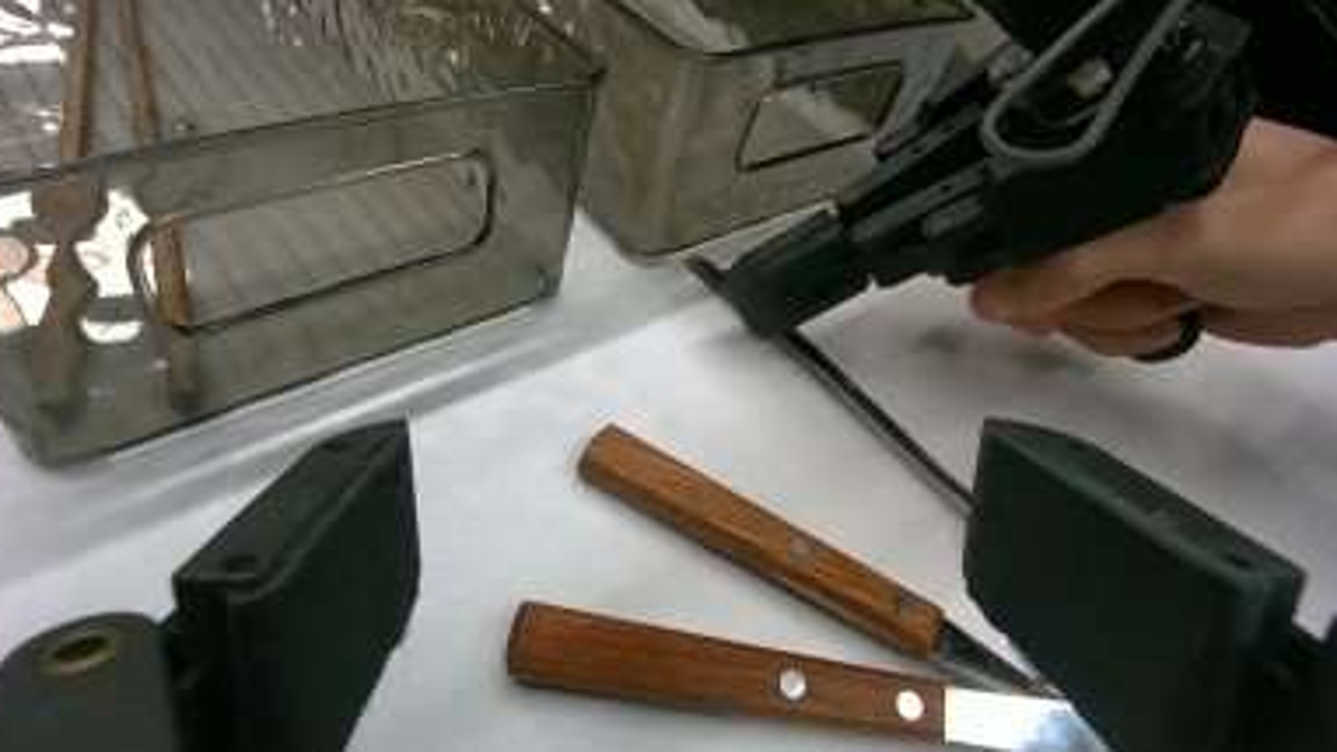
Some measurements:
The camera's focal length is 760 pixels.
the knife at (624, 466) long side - 126 mm.
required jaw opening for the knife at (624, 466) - 14 mm.
